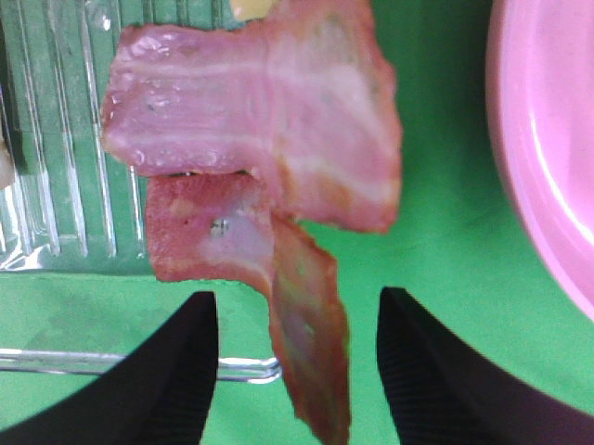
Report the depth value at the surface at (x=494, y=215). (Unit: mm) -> about 163mm
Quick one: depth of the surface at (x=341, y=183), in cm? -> about 8.0cm
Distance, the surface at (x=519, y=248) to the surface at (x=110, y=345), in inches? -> about 6.4in
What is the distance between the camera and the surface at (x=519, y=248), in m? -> about 0.167m
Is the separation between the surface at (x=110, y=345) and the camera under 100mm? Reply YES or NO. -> NO
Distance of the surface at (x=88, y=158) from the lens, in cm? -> about 16.4cm
